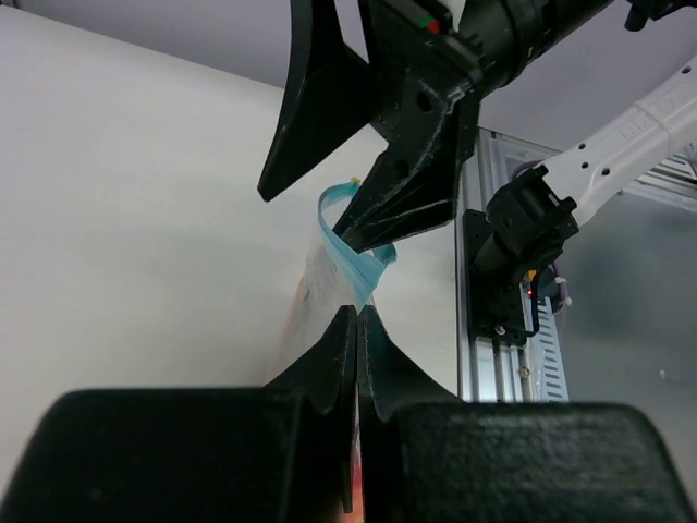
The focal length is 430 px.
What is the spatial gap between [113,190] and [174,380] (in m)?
0.24

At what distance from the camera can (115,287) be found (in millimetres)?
415

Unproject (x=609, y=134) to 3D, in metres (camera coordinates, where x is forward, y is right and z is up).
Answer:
(0.405, 0.246, 0.123)

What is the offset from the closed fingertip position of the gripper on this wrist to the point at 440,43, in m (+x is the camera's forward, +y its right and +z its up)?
(0.006, 0.031, 0.100)

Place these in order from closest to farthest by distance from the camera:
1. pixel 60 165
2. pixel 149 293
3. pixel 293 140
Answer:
1. pixel 293 140
2. pixel 149 293
3. pixel 60 165

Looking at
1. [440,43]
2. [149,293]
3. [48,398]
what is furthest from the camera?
[149,293]

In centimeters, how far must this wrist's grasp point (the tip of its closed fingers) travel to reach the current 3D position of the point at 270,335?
29.6

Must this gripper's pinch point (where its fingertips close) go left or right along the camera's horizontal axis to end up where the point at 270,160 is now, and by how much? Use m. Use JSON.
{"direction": "left", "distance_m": 0.048}

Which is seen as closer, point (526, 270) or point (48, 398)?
point (48, 398)

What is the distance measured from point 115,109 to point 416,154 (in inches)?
20.71

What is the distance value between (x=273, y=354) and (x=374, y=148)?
36.0 centimetres

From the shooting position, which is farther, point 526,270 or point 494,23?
point 526,270

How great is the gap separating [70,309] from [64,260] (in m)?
0.06

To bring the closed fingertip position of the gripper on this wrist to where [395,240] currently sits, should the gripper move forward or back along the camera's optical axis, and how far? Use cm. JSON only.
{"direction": "forward", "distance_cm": 8.5}

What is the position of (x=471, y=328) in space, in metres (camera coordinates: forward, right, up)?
(0.489, 0.135, -0.076)

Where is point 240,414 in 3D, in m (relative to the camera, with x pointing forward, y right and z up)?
(0.033, -0.009, -0.012)

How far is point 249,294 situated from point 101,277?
0.474 ft

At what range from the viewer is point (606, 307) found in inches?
22.40

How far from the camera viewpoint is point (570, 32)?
20.9cm

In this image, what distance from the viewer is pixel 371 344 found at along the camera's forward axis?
0.344ft

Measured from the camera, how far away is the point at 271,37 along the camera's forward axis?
2.129 feet

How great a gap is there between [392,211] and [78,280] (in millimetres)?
347

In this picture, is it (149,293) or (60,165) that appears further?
(60,165)

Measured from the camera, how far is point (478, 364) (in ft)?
1.55

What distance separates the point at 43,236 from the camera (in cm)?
42.5

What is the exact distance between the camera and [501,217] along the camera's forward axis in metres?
0.46

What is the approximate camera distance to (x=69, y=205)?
453mm
